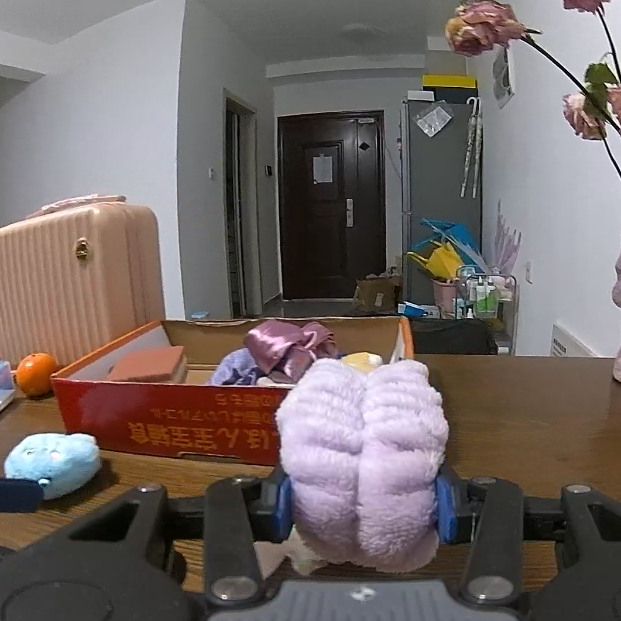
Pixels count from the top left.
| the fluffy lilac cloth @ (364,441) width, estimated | 4.3 cm. |
